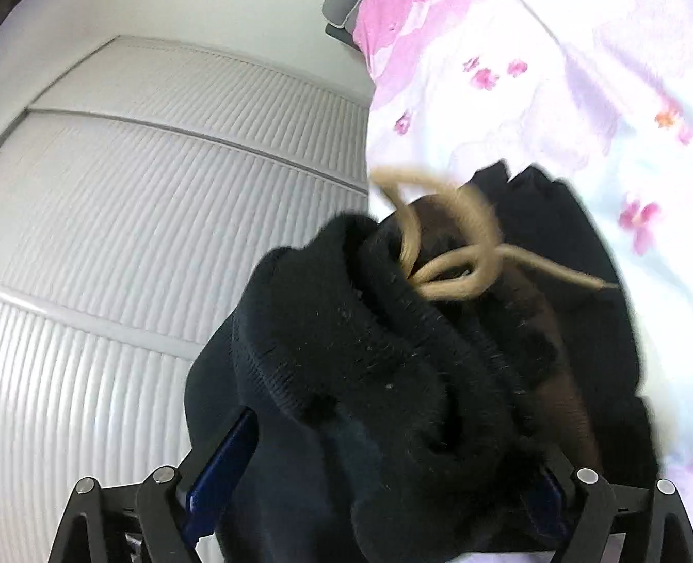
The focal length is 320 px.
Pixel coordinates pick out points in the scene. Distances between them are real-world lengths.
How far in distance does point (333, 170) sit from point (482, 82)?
112.7cm

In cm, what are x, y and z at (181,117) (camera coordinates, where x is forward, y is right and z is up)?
(127.2, -82.0, 82.2)

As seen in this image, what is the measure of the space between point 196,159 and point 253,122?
0.41 meters

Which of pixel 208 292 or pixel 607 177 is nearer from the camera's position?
pixel 607 177

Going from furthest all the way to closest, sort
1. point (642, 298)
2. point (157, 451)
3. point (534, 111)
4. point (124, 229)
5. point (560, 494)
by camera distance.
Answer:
point (124, 229) → point (157, 451) → point (534, 111) → point (642, 298) → point (560, 494)

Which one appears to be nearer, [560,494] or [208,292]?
[560,494]

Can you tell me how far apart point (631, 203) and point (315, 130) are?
5.492 feet

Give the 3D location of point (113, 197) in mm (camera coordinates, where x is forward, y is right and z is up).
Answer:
(979, -919, 355)

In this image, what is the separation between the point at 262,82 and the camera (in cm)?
165.3

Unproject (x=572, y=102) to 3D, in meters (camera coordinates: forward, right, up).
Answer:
(0.289, 0.282, 0.247)

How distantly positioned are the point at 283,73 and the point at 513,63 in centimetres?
182.1

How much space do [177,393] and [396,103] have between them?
1075mm

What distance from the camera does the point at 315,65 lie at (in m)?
1.64

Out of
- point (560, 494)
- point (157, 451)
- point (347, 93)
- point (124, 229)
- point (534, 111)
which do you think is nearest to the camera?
point (560, 494)

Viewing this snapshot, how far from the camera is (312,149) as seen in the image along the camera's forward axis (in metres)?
1.55

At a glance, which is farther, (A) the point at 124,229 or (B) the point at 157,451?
(A) the point at 124,229

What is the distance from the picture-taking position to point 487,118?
0.45 metres

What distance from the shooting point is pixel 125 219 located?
976 millimetres

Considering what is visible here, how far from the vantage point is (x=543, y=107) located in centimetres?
33.9

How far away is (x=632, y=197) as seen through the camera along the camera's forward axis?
21.9cm

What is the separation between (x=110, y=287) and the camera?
0.86 metres

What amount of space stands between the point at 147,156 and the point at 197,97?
20.22 inches

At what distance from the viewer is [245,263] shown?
1.13 metres
